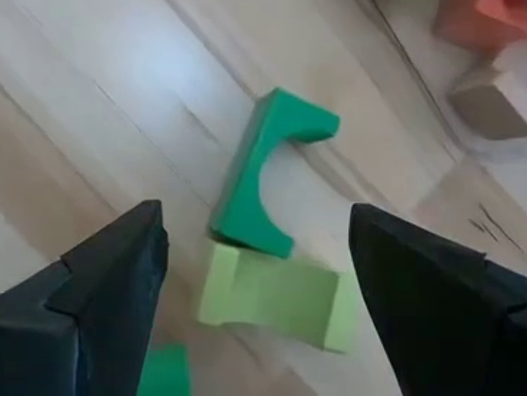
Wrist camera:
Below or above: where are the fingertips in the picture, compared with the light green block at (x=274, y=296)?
In the picture, the fingertips are above the light green block at (x=274, y=296).

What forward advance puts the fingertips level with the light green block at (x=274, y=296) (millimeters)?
Something like 48 millimeters.

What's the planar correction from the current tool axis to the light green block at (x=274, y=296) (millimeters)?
It's 10 millimeters to the right and 60 millimeters down in the gripper's frame.

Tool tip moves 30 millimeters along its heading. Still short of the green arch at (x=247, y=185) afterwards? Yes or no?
Yes.

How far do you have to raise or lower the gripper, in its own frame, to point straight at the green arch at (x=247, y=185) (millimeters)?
For the arm to point straight at the green arch at (x=247, y=185), its up/down shift in the end effector's frame is 21 millimeters down.

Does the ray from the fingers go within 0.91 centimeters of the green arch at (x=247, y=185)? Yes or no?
No.

